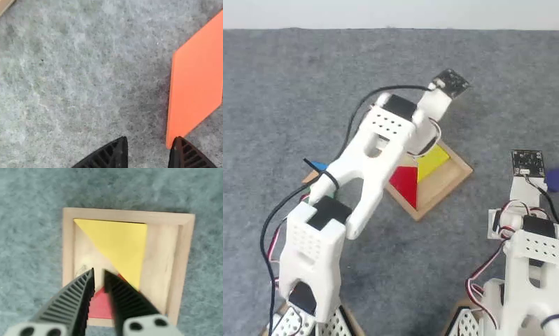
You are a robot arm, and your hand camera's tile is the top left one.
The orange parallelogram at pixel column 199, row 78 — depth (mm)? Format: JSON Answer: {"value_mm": 123}
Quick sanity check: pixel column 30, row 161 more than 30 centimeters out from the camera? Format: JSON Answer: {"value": false}
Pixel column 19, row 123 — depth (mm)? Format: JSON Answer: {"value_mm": 141}
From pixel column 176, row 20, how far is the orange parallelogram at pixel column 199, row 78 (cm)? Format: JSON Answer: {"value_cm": 3}
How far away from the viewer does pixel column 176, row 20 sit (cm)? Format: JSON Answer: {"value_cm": 13}
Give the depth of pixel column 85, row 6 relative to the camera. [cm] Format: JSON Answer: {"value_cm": 13}
